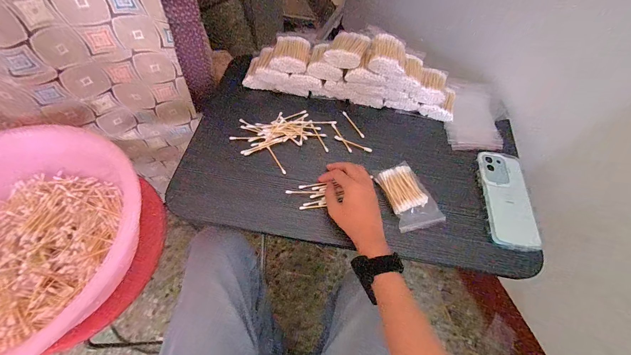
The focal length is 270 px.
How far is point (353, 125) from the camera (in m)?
0.509
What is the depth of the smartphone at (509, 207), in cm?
43.9
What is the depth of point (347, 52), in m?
0.460
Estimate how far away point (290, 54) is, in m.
0.480
